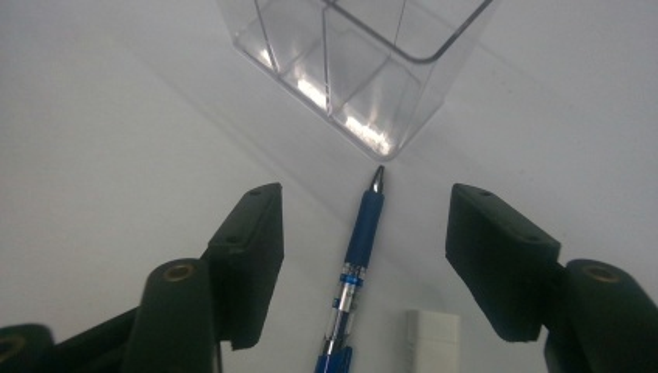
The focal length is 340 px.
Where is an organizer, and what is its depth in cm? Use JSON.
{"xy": [363, 56], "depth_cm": 12.3}
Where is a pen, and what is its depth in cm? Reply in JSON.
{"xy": [334, 358], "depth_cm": 15.1}
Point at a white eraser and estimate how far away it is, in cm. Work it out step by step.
Pixel: (432, 327)
Edges: (408, 341), (458, 341)
Size in pixels = 458 - 408 = 50 px
Physical size ≈ 2.1 cm
Depth = focal length · physical size / size in pixels = 340 · 2.1 / 50 = 14.3 cm
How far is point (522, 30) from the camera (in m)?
0.215
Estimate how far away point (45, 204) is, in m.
0.182
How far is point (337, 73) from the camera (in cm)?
14.8
